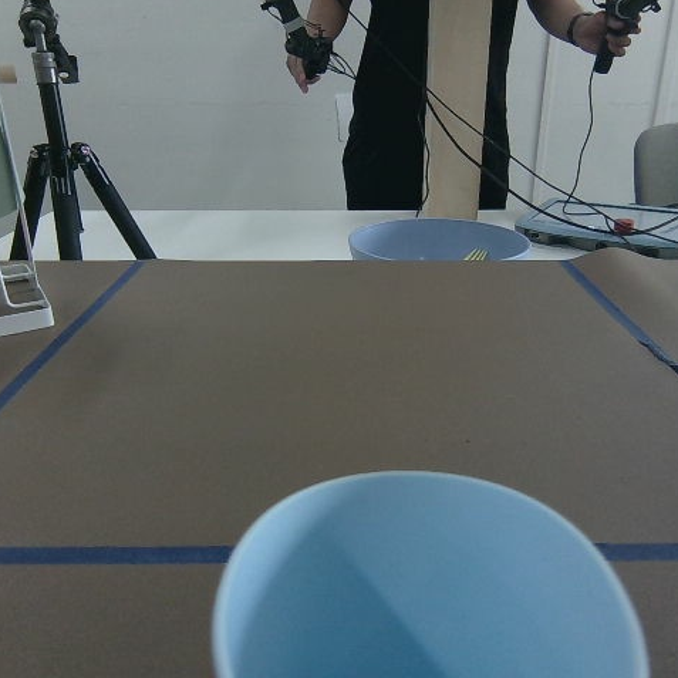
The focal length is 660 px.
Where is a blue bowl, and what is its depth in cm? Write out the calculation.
Pixel: (411, 238)
Edge pixels: (348, 239), (526, 239)
Apparent size = 526 - 348 = 178 px
Actual size ≈ 19.5 cm
Depth = focal length × actual size / apparent size = 660 × 19.5 / 178 = 72.3 cm
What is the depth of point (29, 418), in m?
0.358
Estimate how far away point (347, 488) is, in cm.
19.0
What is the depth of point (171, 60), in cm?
222.2
